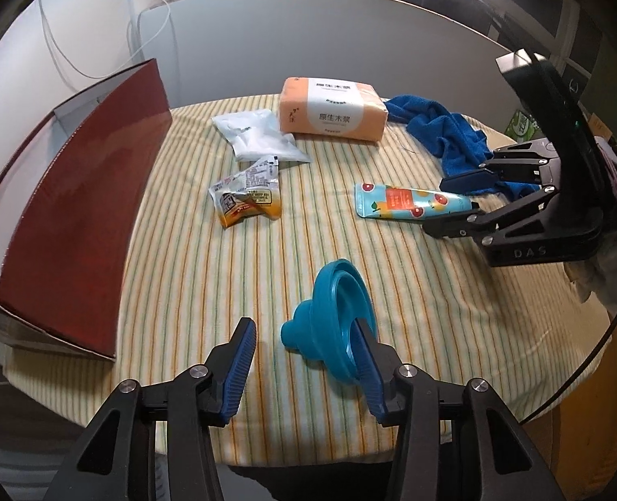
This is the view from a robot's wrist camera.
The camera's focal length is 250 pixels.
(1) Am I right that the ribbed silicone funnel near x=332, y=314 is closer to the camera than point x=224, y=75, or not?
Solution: Yes.
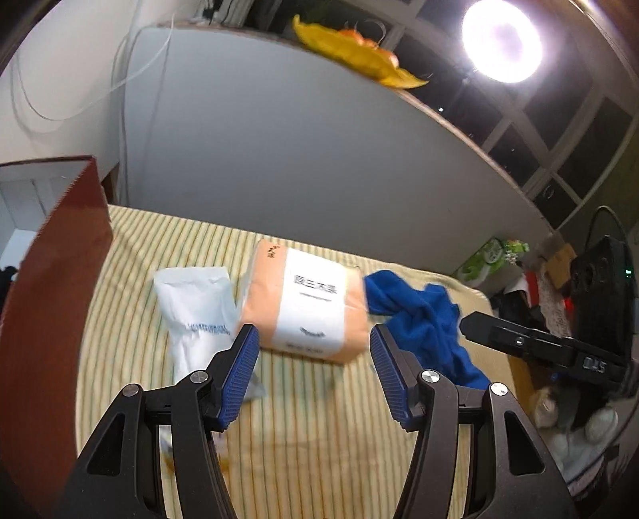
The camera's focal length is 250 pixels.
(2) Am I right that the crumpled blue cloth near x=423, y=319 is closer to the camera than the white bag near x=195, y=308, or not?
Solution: No.
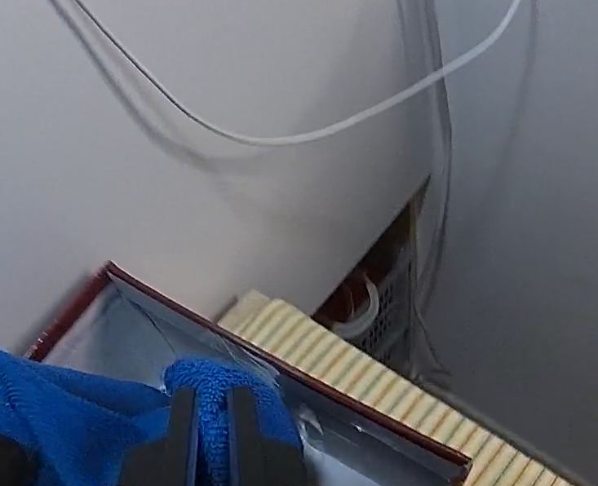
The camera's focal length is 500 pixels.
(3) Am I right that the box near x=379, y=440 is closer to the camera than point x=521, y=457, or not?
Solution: Yes.
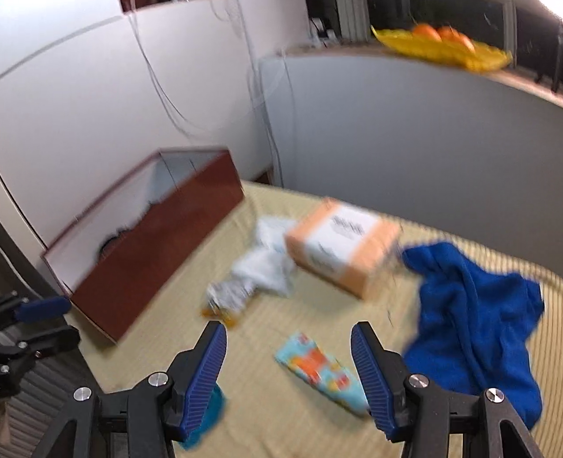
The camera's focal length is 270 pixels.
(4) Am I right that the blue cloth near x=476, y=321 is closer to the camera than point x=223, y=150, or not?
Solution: Yes.
